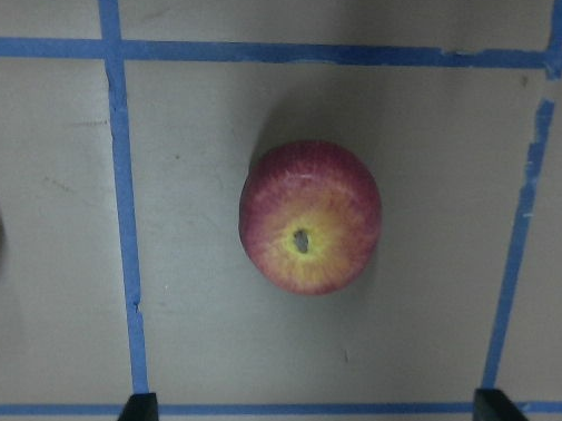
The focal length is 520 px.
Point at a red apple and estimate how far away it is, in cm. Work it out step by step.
Pixel: (309, 203)
Endpoints: (309, 140), (309, 294)
Size in pixels = 294 - 140 = 154 px
Actual size ≈ 7.9 cm
Distance = focal length * actual size / size in pixels = 520 * 7.9 / 154 = 26.7 cm
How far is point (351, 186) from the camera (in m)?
0.24
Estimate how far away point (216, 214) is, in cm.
30.6
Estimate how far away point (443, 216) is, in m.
0.31
